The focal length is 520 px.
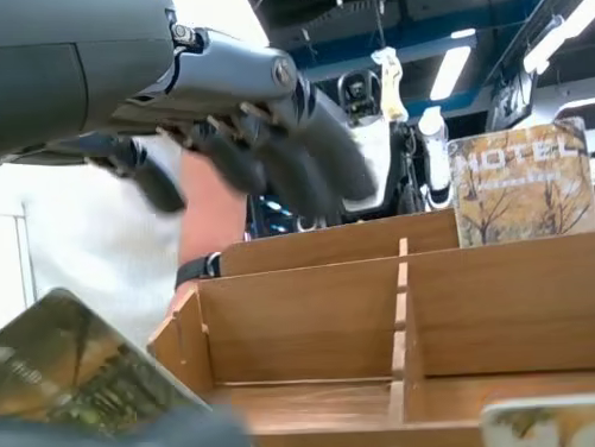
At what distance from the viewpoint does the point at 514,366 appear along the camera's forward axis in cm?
19.5

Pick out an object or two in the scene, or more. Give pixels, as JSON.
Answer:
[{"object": "key card", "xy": [83, 382]}]

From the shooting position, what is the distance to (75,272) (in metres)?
0.656

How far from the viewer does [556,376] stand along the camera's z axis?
0.194 meters

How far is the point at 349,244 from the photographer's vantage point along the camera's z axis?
0.771 feet

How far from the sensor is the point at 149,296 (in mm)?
659

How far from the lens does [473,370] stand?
198mm
